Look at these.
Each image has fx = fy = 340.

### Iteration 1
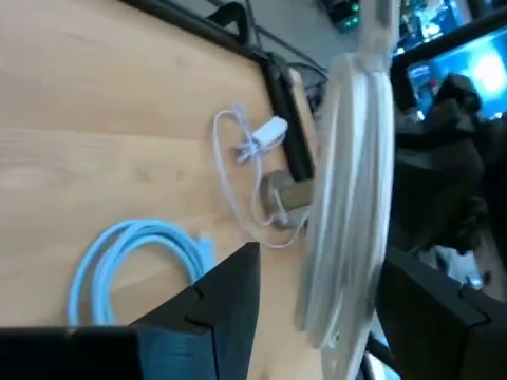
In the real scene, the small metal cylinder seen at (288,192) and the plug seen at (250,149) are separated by 4 in, point to point.

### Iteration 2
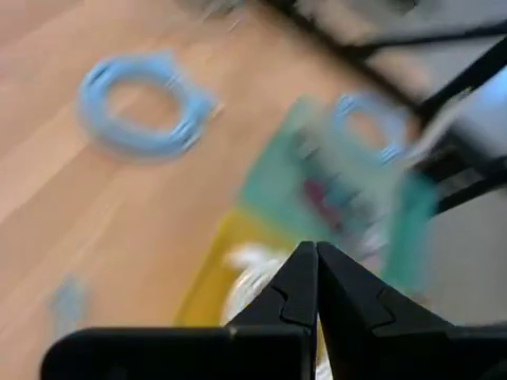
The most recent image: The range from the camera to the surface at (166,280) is 14 in.

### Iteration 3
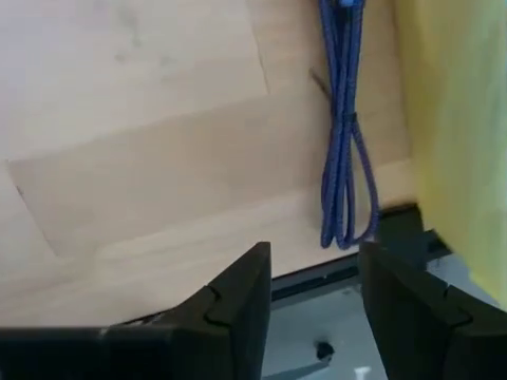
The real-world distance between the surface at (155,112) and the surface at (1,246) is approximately 4 in.
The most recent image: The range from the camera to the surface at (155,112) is 6 in.
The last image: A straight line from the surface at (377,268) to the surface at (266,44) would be 4 in long.
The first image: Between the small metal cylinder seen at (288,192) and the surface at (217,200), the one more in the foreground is the surface at (217,200).
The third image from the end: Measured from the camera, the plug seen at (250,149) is 19 in away.
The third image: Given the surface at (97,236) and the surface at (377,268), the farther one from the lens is the surface at (97,236).
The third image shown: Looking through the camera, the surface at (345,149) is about 6 in away.
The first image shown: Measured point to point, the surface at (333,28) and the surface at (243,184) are 189 in apart.
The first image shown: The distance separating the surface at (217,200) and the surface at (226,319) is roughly 15 in.
